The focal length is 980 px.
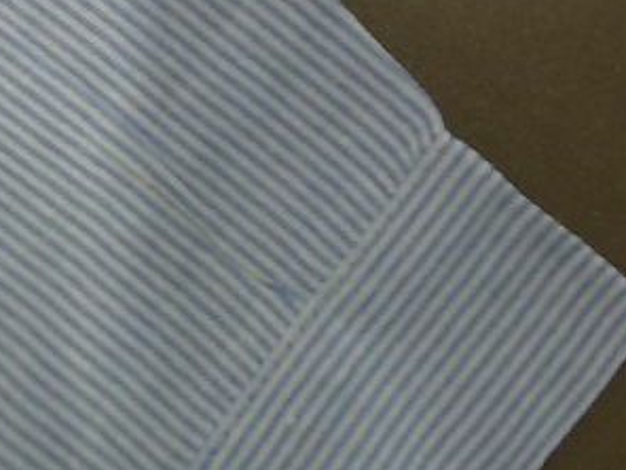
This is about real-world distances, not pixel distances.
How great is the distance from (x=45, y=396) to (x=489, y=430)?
0.233 ft

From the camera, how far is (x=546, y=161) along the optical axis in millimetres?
160

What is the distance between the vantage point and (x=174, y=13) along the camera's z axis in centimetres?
15.8

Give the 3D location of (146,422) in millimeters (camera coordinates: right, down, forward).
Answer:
(-27, 30, 159)

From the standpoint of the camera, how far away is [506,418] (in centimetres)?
15.8

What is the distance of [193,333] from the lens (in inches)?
6.26

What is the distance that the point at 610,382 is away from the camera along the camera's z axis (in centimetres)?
16.2

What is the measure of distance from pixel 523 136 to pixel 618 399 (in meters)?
0.044

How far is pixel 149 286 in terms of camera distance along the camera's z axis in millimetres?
159

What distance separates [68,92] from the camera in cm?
15.9

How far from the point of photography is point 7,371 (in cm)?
15.8

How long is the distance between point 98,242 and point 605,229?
82 mm

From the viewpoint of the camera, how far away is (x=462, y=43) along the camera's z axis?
16.0cm

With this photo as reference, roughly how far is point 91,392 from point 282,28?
6.7 centimetres

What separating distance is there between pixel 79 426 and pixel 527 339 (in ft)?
0.238

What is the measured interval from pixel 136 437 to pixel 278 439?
0.023 metres

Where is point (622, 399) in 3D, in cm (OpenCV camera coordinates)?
(4.9, 2.6, 16.2)

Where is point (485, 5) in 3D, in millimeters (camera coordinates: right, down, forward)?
(28, -37, 159)
